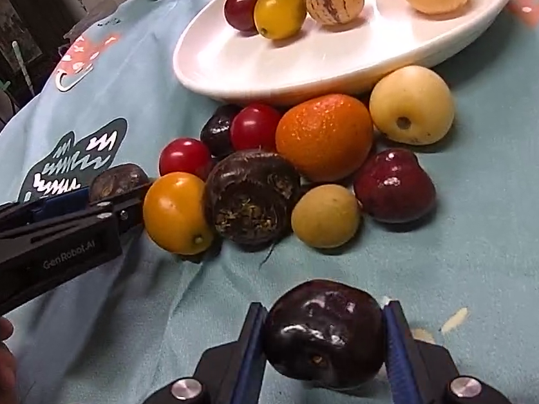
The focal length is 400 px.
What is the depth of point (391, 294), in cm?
14.4
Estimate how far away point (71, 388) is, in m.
0.16
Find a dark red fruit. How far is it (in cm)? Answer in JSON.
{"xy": [324, 329], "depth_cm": 10.4}
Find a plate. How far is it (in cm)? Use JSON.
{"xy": [216, 62], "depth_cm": 28.4}
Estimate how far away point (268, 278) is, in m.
0.16
